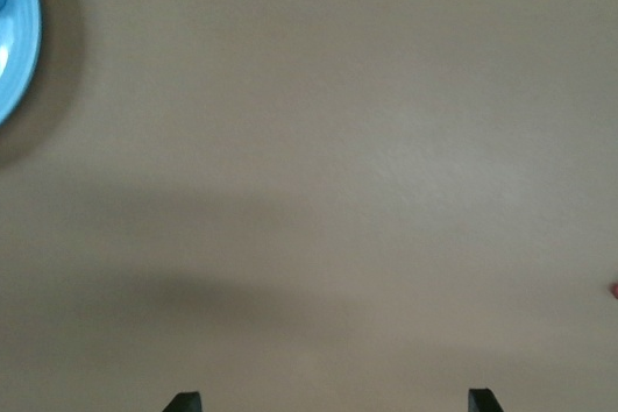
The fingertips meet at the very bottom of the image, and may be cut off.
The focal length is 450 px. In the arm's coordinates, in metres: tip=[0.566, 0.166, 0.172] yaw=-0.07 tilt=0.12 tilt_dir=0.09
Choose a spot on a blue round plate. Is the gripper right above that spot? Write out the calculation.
Blue round plate: pixel (16, 21)
Spot straight below the gripper: (322, 290)
Gap right in the image ≈ -0.187 m
Gap up in the image ≈ 0.180 m
Image right, in the arm's axes = (cos(yaw), sin(yaw)) = (cos(-0.07), sin(-0.07)) = (0.998, -0.070)
Image up, in the arm's axes = (-sin(yaw), cos(yaw)) = (0.070, 0.998)
Move = gap right × image right + gap up × image up = -0.187 × (0.998, -0.070) + 0.180 × (0.070, 0.998) = (-0.174, 0.193) m
New position = tip + move = (0.566, 0.166) + (-0.174, 0.193) = (0.392, 0.359) m
Length of the move = √((-0.174)² + 0.193²) = 0.260 m
Lined up (within 0.02 m)? 0.260 ≥ 0.02, so no
